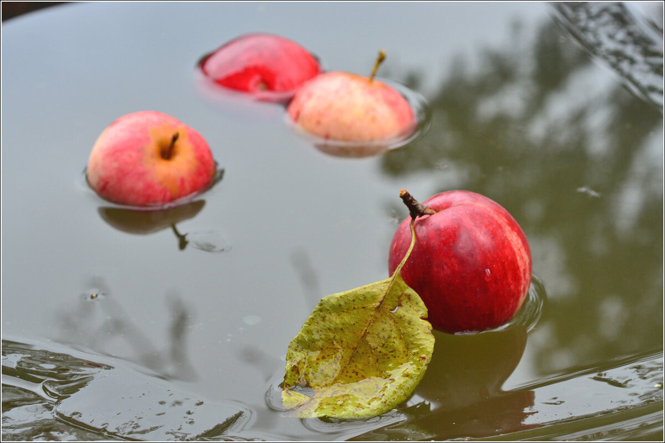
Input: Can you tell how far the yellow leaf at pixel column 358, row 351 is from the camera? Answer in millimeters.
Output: 407 mm.
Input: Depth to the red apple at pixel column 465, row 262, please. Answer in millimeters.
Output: The camera is 417 mm from the red apple at pixel column 465, row 262.
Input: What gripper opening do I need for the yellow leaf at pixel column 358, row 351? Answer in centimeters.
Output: 4.9 cm
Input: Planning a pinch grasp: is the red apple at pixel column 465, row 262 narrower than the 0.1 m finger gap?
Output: yep
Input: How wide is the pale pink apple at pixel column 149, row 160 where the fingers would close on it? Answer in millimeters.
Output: Close to 61 mm.
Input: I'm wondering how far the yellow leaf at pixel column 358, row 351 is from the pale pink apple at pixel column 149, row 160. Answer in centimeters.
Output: 17.0 cm or so.
